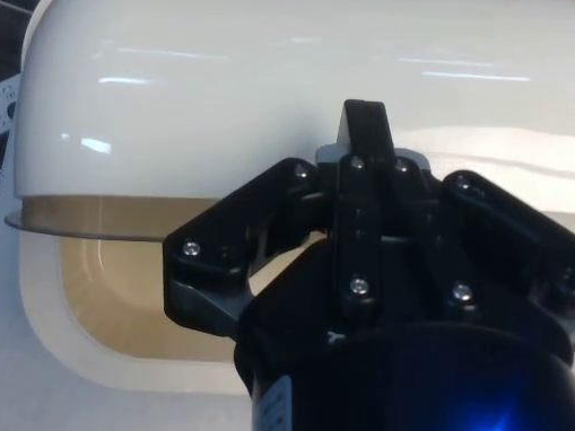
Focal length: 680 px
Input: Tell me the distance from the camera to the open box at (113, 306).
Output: 514 mm.
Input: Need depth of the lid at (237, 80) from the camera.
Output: 298 mm.
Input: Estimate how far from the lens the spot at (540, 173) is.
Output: 311 mm.
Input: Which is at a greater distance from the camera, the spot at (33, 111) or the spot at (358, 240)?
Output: The spot at (33, 111).
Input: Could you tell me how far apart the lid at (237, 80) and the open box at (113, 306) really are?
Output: 274 mm.
